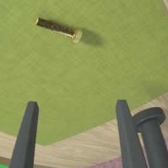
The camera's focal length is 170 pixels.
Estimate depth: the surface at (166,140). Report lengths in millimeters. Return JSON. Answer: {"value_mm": 565}
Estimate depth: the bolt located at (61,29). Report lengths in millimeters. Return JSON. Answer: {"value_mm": 169}
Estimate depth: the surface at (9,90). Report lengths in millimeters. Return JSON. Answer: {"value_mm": 254}
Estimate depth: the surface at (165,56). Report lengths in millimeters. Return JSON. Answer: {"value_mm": 237}
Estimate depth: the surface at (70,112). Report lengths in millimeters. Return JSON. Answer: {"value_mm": 323}
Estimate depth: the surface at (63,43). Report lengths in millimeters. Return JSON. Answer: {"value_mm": 198}
